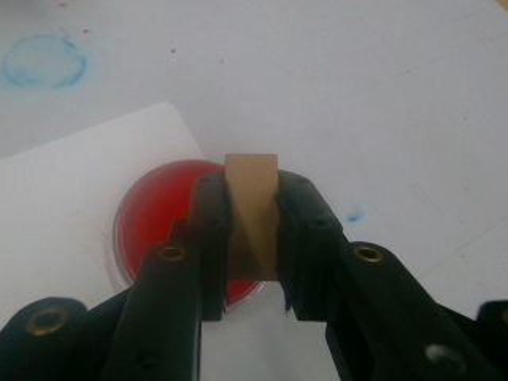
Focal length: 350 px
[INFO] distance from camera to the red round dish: 6.6 inches.
